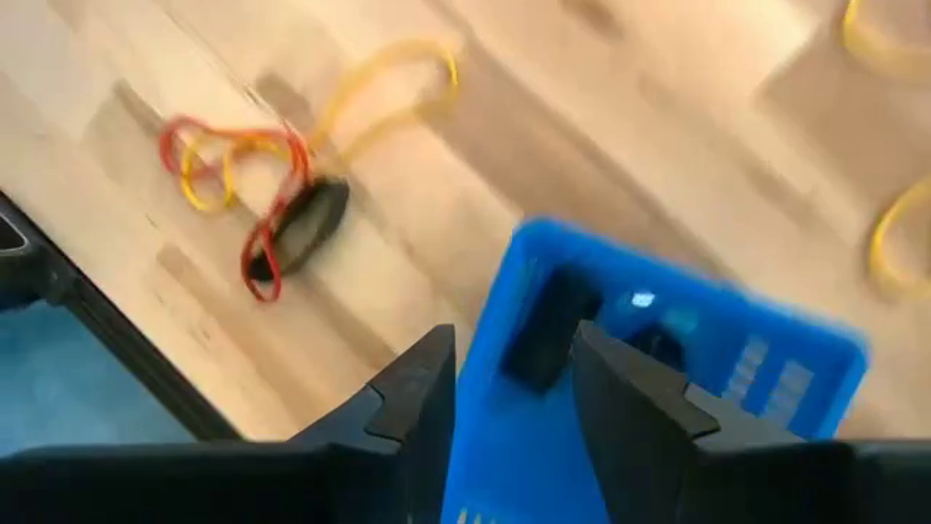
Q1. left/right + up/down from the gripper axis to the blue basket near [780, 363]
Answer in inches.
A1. 3.9 right, 1.5 down

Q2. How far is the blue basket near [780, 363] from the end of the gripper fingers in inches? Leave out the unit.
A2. 4.6

